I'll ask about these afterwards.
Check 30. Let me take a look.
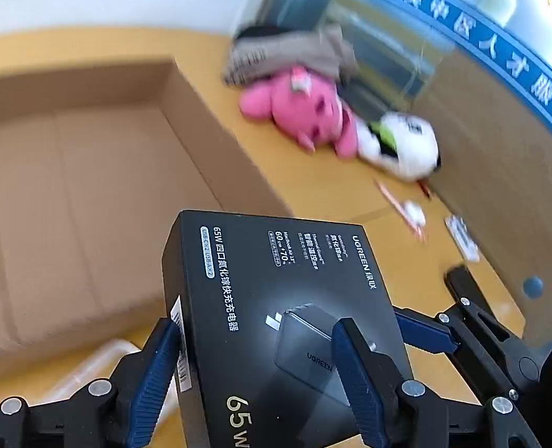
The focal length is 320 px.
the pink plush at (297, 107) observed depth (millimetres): 531
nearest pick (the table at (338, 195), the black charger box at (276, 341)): black charger box
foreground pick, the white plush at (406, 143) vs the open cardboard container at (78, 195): open cardboard container
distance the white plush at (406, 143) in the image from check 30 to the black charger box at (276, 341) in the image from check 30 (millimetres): 600
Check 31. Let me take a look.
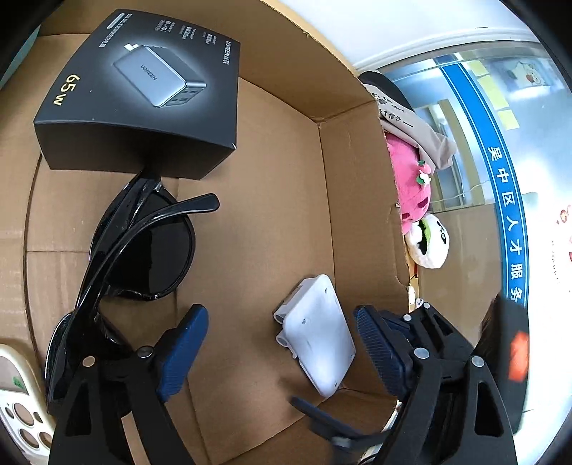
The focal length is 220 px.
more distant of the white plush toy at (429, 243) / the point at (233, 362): white plush toy at (429, 243)
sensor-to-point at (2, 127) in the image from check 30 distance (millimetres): 307
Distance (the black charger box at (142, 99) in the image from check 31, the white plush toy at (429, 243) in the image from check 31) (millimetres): 622
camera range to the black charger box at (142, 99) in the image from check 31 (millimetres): 64
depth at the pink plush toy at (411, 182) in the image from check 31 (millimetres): 351
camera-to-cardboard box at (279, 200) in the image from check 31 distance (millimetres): 185
